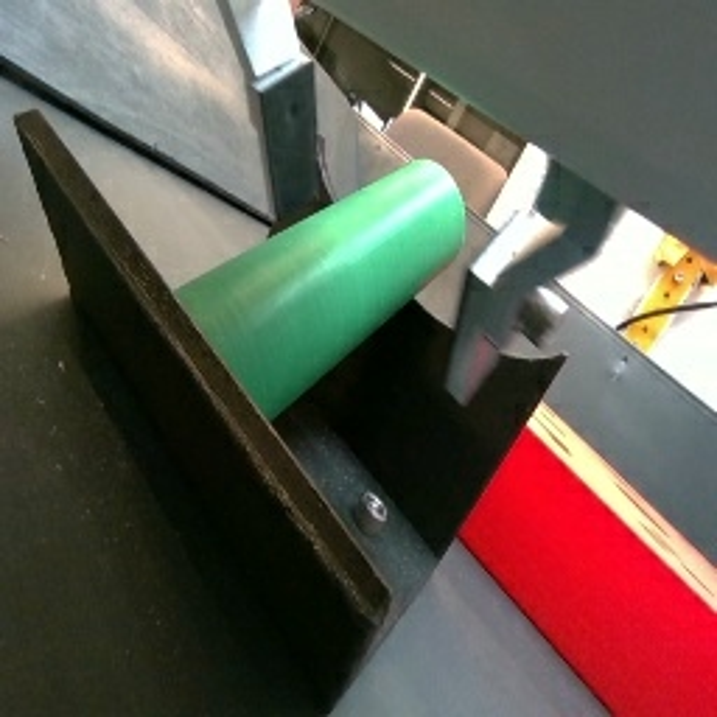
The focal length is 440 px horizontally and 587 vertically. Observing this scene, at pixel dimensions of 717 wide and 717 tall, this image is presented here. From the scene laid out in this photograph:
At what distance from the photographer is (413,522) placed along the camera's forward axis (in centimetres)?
15.8

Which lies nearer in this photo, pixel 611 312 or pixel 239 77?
pixel 239 77

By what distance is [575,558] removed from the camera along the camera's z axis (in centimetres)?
17.9

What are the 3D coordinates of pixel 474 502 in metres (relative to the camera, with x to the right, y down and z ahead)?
(0.043, 0.037, 0.151)

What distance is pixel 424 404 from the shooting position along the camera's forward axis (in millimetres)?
157

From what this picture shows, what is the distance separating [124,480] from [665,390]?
1.863 feet

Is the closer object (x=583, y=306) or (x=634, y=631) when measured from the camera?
(x=634, y=631)

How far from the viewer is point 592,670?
0.578 ft

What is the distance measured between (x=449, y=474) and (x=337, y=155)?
0.51 m

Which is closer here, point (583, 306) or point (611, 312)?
point (583, 306)

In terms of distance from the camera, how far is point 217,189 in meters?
0.37

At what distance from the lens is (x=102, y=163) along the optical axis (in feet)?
0.79

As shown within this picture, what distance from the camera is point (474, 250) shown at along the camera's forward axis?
23.19 inches

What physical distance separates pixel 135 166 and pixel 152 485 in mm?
234

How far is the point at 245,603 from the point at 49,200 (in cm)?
8.7

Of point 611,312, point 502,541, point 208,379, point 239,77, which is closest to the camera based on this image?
point 208,379

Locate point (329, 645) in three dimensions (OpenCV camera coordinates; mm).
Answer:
(-4, 37, 74)

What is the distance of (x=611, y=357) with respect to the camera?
51.6cm

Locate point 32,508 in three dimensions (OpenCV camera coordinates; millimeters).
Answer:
(-59, 21, 80)

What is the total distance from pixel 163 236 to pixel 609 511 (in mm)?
227

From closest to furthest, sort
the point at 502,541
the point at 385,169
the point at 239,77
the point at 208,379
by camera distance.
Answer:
1. the point at 208,379
2. the point at 502,541
3. the point at 239,77
4. the point at 385,169

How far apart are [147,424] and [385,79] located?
4636mm

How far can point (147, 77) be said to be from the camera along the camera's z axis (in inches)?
12.43
